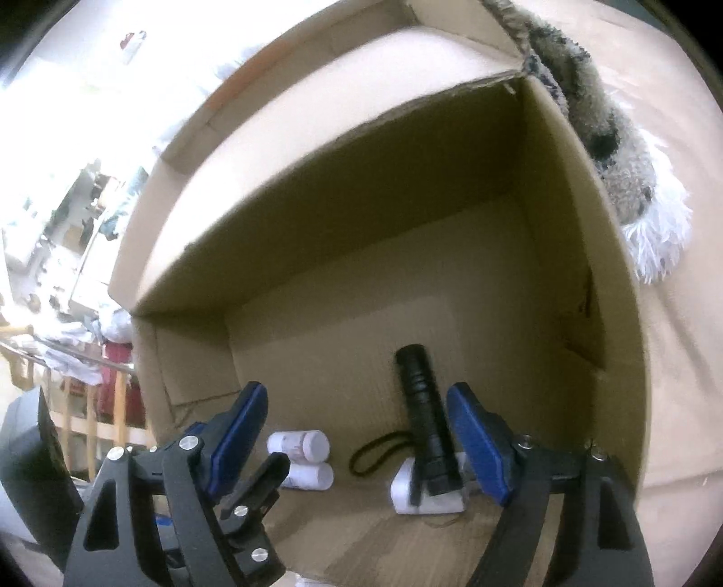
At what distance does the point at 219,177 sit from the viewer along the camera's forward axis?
136 mm

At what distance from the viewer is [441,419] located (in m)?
0.14

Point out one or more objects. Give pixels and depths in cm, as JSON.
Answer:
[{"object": "white block", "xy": [444, 503], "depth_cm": 12.5}, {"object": "open cardboard box", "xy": [362, 226], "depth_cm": 15.0}, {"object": "black flashlight", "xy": [423, 398], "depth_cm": 14.7}]

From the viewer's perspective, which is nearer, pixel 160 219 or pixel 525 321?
pixel 525 321

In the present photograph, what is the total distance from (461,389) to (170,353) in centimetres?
22.5

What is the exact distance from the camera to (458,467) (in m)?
0.13

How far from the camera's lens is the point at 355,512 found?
6.17 inches

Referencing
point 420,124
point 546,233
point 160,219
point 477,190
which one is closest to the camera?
point 420,124

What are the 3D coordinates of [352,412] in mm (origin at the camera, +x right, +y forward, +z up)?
(-6, 196, -73)

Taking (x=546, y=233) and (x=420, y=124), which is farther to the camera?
(x=546, y=233)

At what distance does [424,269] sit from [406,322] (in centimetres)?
3.6

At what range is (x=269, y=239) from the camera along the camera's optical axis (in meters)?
0.13

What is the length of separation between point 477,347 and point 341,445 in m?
0.13

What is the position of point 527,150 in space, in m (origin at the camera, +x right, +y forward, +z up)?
(0.067, 0.082, 0.065)

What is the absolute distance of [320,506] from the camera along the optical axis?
173 mm

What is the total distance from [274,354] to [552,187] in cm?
22.6

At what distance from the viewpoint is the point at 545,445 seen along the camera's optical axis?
0.427ft

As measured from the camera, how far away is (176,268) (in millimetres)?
129
